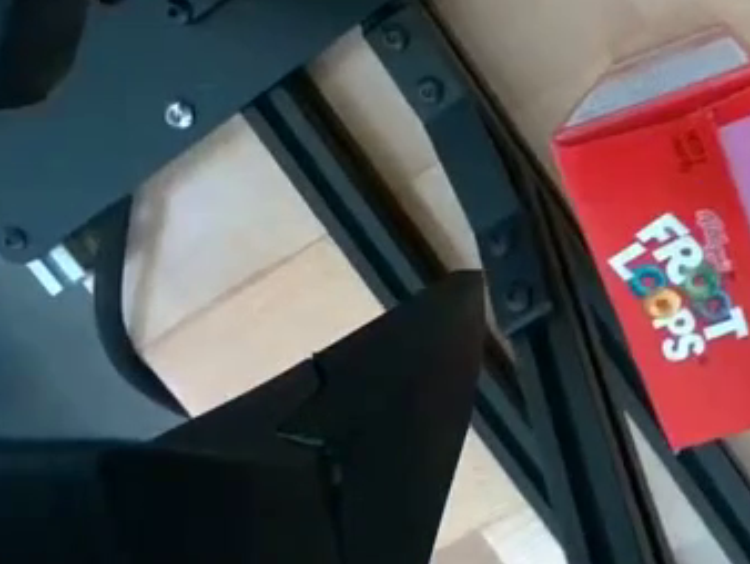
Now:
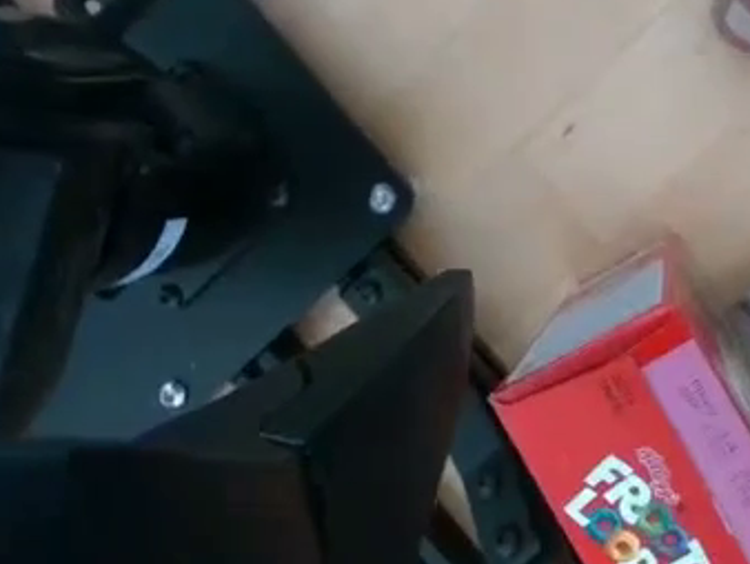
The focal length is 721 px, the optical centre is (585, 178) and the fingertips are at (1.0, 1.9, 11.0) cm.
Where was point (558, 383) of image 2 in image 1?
[628, 129]
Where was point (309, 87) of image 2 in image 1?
out of view
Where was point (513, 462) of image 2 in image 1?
[531, 225]
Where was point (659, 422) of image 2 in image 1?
[727, 186]
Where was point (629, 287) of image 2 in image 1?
[692, 57]
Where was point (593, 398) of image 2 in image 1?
[661, 151]
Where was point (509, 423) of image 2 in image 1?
[563, 166]
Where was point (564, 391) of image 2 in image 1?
[632, 140]
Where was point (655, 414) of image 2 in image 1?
[724, 177]
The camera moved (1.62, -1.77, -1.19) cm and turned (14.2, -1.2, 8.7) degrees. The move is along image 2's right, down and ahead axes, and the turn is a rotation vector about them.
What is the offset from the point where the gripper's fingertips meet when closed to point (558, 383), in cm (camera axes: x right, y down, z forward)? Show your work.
Match in image 1: (628, 129)
Lens distortion: small
Without the rotation = (628, 129) rotated by (-14.2, 1.2, -8.7) degrees = (650, 301)
Parallax in x = 650 − 558 = 92 px
Pixels from centre = 650 − 585 = 65 px
Depth = (focal length × move right − pixels from centre × move ahead) / parallax = (721 × 1.62 − 65 × (-1.19)) / 92 = (1168.02 − (-77.35)) / 92 = 1245.37 / 92 = 13.5 cm
Right of the camera = (x − centre x) × depth / focal length = (558 − 585) × 13.5 / 721 = -0.5 cm
Down from the camera = (y − centre y) × depth / focal length = (383 − 178) × 13.5 / 721 = 3.8 cm
Offset = (right, down, depth) − fingertips = (-0.5, 3.8, 13.5) − (1.0, 1.9, 11.0) = (-1.5, 1.9, 2.5) cm
Between the fingers? no
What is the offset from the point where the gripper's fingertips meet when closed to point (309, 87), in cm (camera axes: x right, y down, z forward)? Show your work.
Match in image 1: out of view, so can't triangulate
Depth ≈ 24.5 cm
Right of the camera = (x − centre x) × depth / focal length = (309 − 585) × 24.5 / 721 = -9.4 cm
Down from the camera = (y − centre y) × depth / focal length = (87 − 178) × 24.5 / 721 = -3.1 cm
Offset = (right, down, depth) − fingertips = (-9.4, -3.1, 24.5) − (1.0, 1.9, 11.0) = (-10.4, -5.0, 13.5) cm
Between the fingers? no
